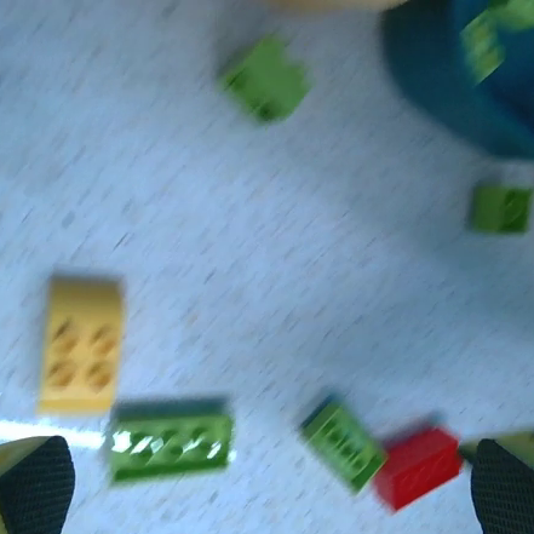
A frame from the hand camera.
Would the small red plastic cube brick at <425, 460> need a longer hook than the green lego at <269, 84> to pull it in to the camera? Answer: yes
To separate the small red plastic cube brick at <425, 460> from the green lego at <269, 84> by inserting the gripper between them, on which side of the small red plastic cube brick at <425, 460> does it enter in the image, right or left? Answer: left
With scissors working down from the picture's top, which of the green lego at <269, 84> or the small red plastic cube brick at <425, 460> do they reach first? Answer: the green lego
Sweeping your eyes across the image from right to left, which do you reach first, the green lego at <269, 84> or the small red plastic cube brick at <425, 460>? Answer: the small red plastic cube brick
